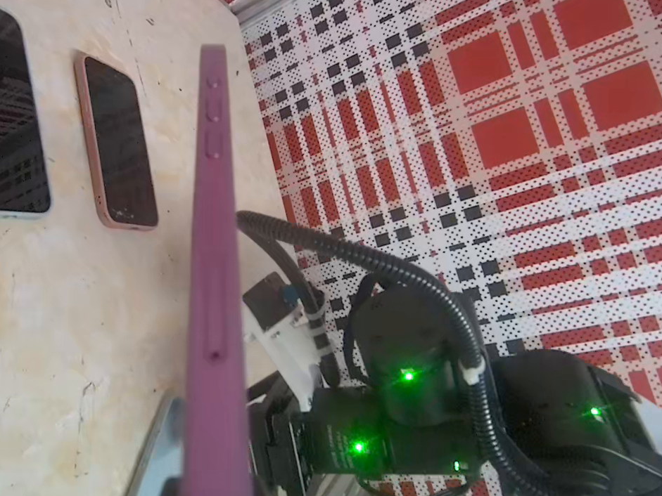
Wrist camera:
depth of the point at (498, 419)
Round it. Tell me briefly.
Seen from the camera, the point at (498, 419) lies at a depth of 12 inches.
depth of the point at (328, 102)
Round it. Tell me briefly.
Seen from the camera, the point at (328, 102) lies at a depth of 33 inches.
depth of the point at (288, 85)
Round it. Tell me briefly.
Seen from the camera, the point at (288, 85) lies at a depth of 34 inches.
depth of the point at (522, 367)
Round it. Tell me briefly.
Seen from the camera, the point at (522, 367) lies at a depth of 14 inches.
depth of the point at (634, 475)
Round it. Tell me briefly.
Seen from the camera, the point at (634, 475) lies at a depth of 12 inches.
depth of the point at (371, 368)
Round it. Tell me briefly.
Seen from the camera, the point at (371, 368) lies at a depth of 11 inches.
